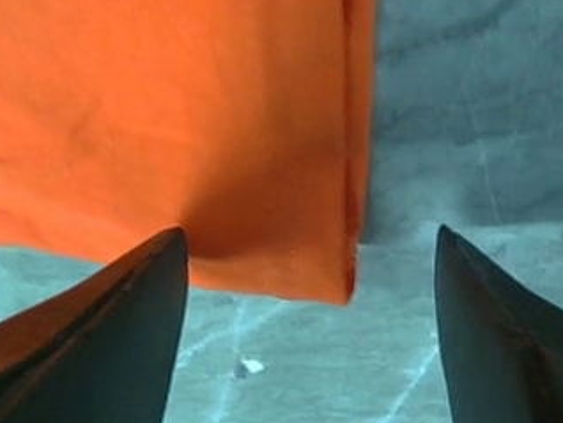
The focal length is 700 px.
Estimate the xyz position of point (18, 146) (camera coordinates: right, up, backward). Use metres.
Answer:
(-0.059, 0.015, -0.160)

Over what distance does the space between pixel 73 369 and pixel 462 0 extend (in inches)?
3.34

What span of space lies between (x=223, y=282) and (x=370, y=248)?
0.124ft

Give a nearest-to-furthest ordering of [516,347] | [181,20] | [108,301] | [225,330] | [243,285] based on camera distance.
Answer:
[516,347] → [108,301] → [181,20] → [243,285] → [225,330]

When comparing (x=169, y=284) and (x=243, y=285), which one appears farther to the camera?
(x=243, y=285)

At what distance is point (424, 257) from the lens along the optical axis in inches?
6.51

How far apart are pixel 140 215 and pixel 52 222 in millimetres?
24

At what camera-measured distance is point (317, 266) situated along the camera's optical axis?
0.544 feet

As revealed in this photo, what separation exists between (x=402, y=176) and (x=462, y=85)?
26 mm

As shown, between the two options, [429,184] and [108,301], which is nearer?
[108,301]

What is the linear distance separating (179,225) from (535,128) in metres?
0.083

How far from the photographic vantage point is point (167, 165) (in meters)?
0.156

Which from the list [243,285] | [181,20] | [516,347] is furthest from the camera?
[243,285]

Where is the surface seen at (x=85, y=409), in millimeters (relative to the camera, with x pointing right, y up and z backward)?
(-25, -25, -93)

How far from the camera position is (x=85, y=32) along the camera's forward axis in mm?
138

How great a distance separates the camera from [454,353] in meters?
0.120

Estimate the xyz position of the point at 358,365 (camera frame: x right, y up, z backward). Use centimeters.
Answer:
(2.2, -4.4, -20.3)

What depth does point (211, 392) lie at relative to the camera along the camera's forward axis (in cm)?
22.8

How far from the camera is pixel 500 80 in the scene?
0.417 ft

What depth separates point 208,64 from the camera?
136 millimetres

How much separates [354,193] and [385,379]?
77mm

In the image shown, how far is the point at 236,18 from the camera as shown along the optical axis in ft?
0.420

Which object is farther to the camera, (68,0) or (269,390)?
(269,390)
